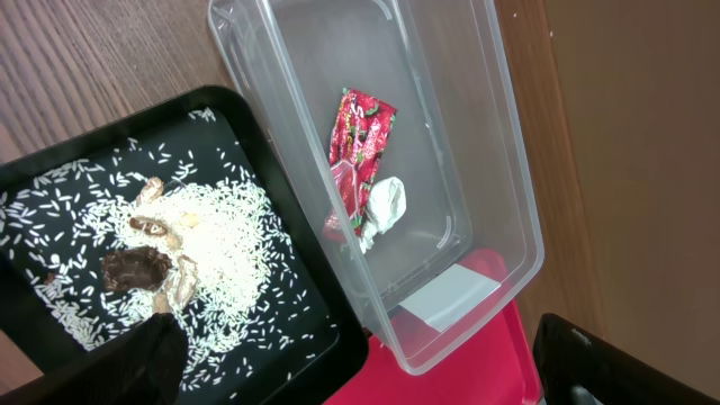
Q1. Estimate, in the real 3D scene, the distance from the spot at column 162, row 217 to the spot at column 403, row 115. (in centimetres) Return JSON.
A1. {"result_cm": 23.9}

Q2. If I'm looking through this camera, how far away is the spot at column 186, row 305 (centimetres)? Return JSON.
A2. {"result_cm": 28.4}

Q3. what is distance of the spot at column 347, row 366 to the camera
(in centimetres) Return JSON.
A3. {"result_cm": 33.7}

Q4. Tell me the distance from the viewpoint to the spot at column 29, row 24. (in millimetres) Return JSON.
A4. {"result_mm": 227}

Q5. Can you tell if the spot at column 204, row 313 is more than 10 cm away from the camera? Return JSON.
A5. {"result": true}

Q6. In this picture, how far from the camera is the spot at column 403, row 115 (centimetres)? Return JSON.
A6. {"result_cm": 37.3}

